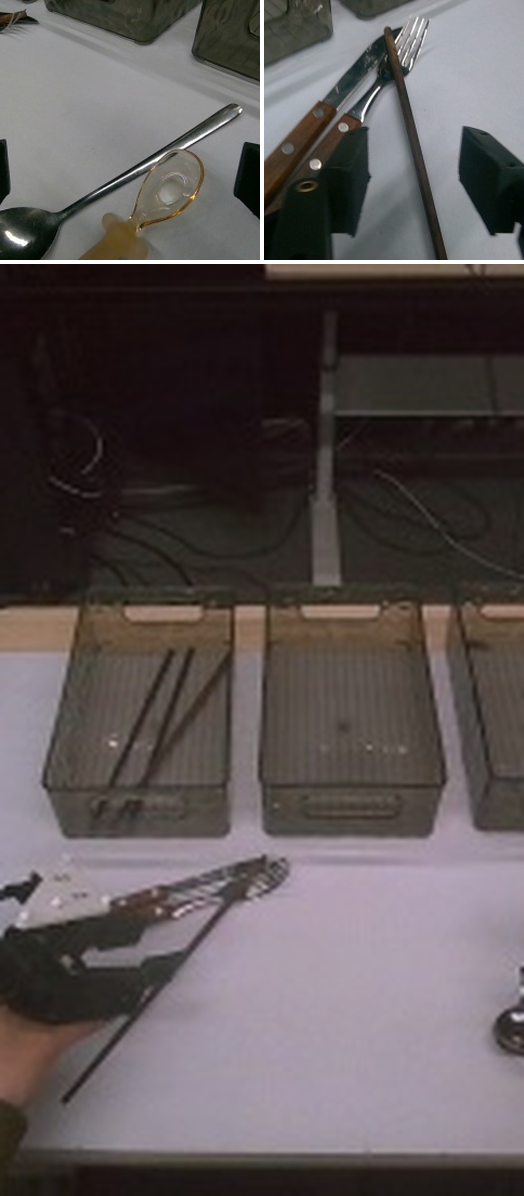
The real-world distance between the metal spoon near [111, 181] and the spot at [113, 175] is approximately 0.4 centimeters.
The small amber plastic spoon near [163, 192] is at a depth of 13.2 centimeters.
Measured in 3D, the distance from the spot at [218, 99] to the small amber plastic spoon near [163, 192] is 8.3 centimeters.
